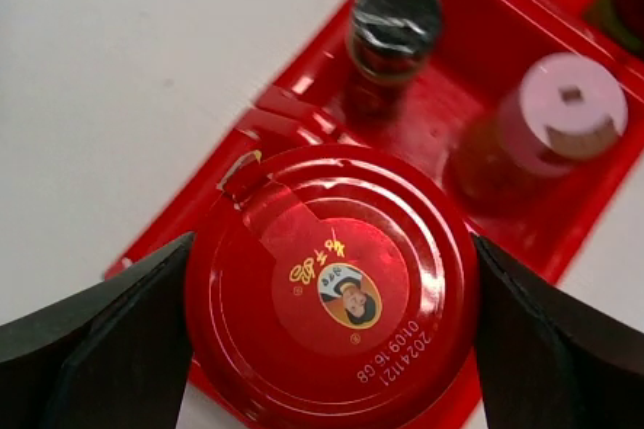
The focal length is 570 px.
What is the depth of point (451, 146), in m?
0.351
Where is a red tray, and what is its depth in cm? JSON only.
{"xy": [508, 18], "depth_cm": 29.3}
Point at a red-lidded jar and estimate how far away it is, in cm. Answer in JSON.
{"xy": [333, 293], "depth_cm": 11.8}
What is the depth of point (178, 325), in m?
0.125
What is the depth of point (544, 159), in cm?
25.1
